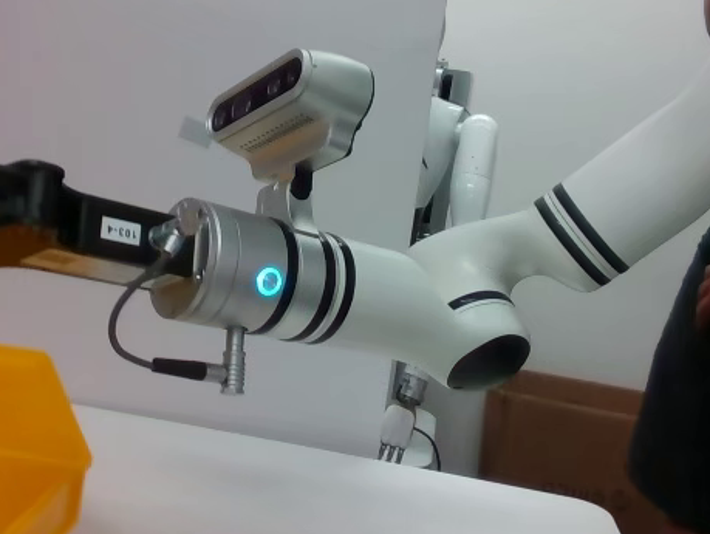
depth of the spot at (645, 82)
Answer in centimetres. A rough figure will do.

271 centimetres

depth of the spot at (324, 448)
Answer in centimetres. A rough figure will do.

86 centimetres

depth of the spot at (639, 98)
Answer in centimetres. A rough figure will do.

272 centimetres

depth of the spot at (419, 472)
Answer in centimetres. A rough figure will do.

81 centimetres

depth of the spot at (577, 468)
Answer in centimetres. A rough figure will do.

259 centimetres

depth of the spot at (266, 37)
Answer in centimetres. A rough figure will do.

81 centimetres

